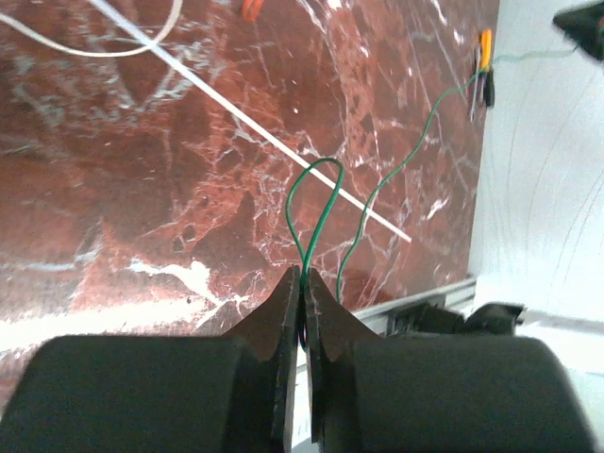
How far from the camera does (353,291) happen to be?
444 mm

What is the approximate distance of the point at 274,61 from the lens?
1.004ft

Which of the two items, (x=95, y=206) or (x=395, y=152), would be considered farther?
(x=395, y=152)

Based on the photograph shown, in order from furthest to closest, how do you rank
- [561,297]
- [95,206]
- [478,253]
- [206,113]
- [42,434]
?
[478,253] > [561,297] > [206,113] > [95,206] > [42,434]

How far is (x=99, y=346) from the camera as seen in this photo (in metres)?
0.034

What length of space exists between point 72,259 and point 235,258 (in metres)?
0.119

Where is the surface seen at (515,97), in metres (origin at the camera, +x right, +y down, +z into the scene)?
(0.447, -0.274, 0.768)

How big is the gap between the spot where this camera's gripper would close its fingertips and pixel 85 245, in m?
0.138

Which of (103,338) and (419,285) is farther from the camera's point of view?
(419,285)

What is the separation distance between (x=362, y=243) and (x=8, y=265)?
13.41 inches

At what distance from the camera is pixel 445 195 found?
0.629m

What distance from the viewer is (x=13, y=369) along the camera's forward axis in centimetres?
19.6

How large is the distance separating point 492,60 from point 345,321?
86.5cm

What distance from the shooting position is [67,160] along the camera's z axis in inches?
7.97

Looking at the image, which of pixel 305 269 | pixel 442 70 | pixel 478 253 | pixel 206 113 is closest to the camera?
pixel 305 269

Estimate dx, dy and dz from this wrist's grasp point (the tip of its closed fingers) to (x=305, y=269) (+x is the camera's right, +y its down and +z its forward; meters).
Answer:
(0.007, -0.002, -0.007)

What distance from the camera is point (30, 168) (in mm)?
190

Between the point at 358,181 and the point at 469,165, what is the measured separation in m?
0.383

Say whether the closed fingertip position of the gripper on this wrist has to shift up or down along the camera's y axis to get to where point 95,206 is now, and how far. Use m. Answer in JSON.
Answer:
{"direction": "up", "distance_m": 0.031}

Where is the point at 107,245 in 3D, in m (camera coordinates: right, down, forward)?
(-0.120, 0.011, 0.224)

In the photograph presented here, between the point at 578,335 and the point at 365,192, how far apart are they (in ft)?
0.986

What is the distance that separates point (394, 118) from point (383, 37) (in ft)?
0.311

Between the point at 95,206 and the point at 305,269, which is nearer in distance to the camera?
the point at 305,269

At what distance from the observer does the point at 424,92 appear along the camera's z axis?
0.521 meters

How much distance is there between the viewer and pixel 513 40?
2.524 ft

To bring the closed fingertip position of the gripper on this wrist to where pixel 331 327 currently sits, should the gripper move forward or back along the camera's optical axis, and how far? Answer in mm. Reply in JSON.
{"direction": "back", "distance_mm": 65}

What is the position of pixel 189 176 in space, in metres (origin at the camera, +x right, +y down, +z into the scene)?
(-0.081, -0.036, 0.260)
